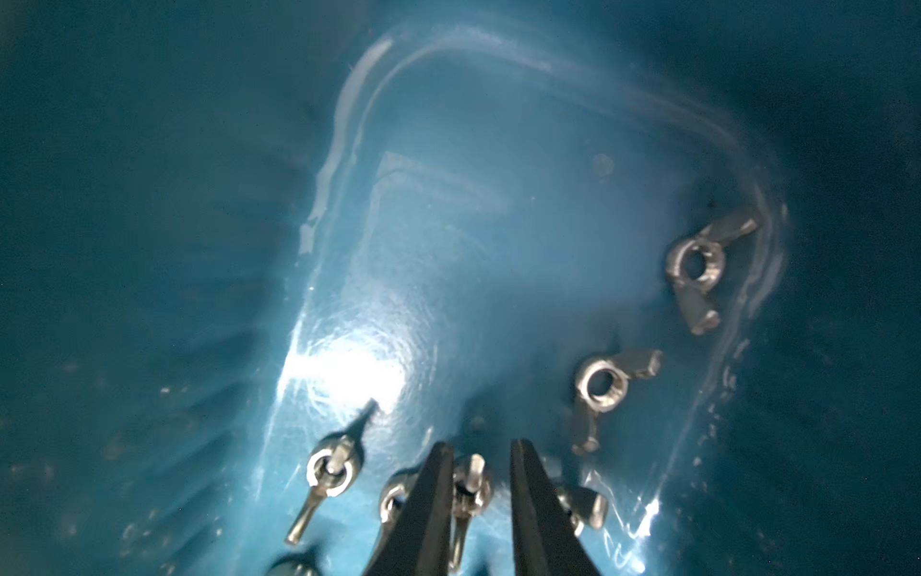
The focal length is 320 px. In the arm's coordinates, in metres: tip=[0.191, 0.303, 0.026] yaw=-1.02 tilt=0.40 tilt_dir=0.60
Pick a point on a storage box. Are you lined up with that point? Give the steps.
Storage box: pixel (448, 249)
Spot straight below the gripper: (463, 442)
Error right in the picture ≈ -0.006 m
Error up in the picture ≈ 0.061 m
Picture right, in the arm's axes = (cos(yaw), sin(yaw)) = (cos(-1.02), sin(-1.02)) = (0.523, -0.852)
Picture up, in the arm's axes = (-sin(yaw), cos(yaw)) = (0.852, 0.523)
Move = error right × picture right + error up × picture up = -0.006 × (0.523, -0.852) + 0.061 × (0.852, 0.523) = (0.049, 0.037) m
New position = tip + move = (0.191, 0.303) + (0.049, 0.037) = (0.240, 0.340) m
Distance to move = √(0.049² + 0.037²) = 0.061 m
Lined up (within 0.02 m)? 0.061 ≥ 0.02, so no
